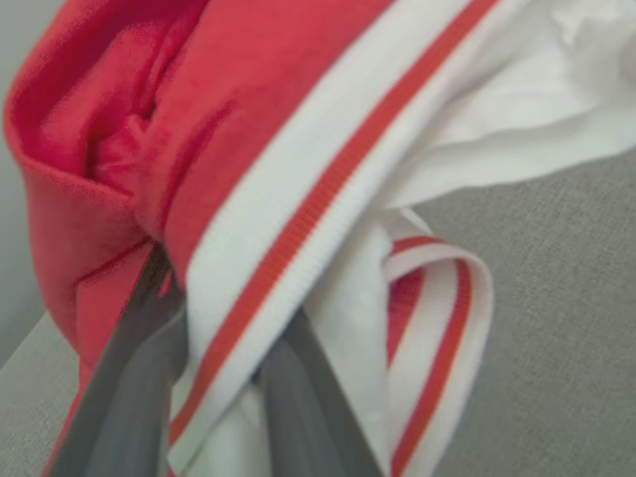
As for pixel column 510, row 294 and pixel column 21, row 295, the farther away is pixel column 21, row 295.
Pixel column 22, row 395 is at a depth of 31.9 centimeters.
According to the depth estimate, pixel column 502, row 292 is 30.0 centimeters from the camera.
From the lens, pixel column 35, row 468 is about 28.7 centimeters away.
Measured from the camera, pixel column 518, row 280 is 30.2 centimeters away.
